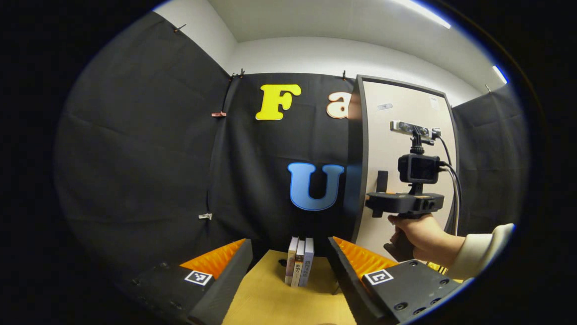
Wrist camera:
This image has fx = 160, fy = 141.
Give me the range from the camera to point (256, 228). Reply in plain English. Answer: The z-distance from the camera to point (256, 228) is 34.7 in.
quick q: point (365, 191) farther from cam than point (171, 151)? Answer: No.
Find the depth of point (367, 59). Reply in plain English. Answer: The camera depth at point (367, 59) is 37.7 in.
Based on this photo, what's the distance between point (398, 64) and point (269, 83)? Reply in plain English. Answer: The real-world distance between point (398, 64) and point (269, 83) is approximately 47.0 in.
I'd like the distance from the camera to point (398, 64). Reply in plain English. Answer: Point (398, 64) lies at roughly 36.0 in from the camera.
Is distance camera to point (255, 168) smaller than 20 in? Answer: No.
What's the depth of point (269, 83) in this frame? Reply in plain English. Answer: The camera sees point (269, 83) at a depth of 38.0 in.
